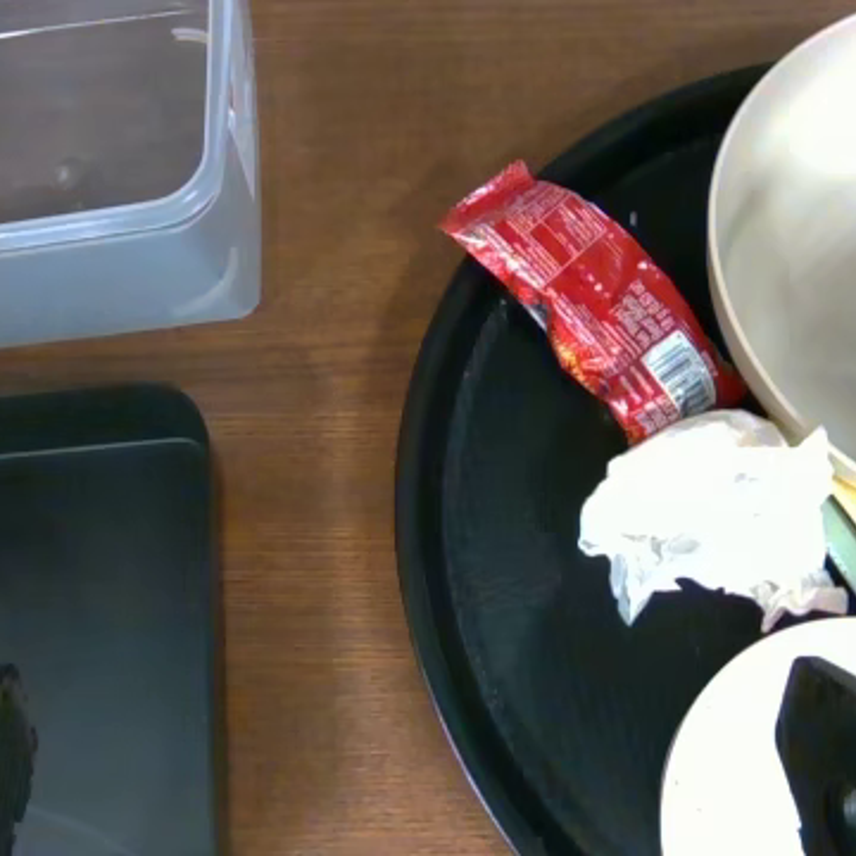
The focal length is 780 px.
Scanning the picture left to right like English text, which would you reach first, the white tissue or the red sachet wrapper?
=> The red sachet wrapper
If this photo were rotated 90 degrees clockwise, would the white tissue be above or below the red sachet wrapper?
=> Below
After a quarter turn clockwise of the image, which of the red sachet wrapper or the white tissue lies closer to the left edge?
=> The white tissue
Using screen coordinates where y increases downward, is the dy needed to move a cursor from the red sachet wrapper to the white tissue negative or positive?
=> Positive
